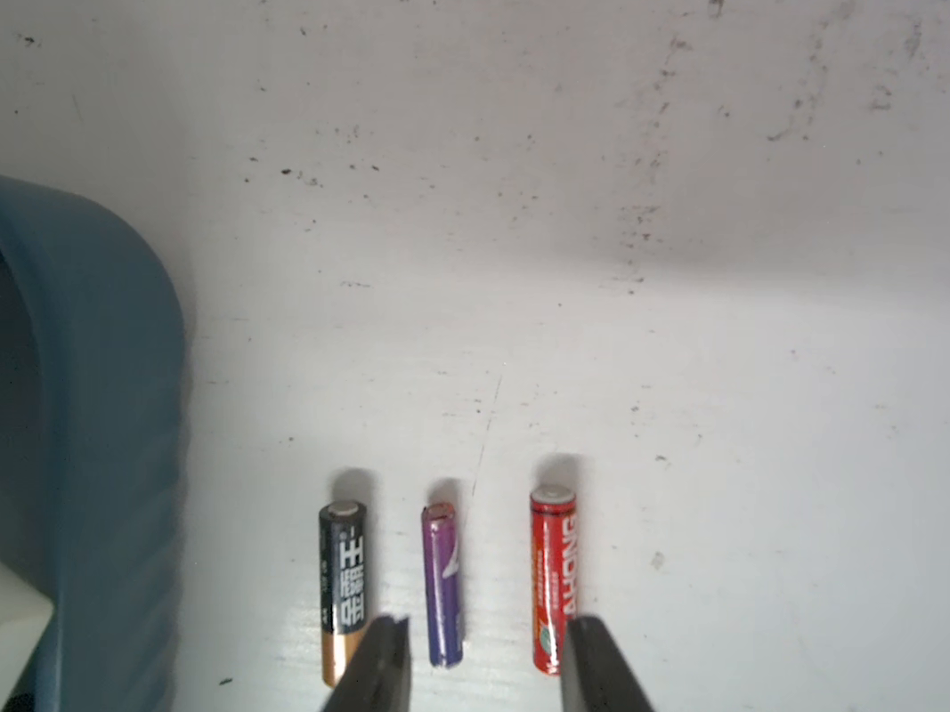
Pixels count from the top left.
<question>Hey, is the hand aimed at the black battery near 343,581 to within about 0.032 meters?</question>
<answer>no</answer>
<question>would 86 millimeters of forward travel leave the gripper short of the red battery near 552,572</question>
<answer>no</answer>
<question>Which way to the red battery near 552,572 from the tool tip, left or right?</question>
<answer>right</answer>
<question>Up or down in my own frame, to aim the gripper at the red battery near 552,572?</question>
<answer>down</answer>
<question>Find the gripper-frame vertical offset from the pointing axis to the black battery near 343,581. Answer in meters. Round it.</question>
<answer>down: 0.05 meters</answer>
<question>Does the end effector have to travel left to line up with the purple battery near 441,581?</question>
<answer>yes</answer>
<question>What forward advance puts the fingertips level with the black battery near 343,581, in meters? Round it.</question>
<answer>0.06 meters</answer>
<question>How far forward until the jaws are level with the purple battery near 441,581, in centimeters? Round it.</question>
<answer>6 centimeters</answer>
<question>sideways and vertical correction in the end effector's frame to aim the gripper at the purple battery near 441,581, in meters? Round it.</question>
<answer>left: 0.01 meters, down: 0.06 meters</answer>
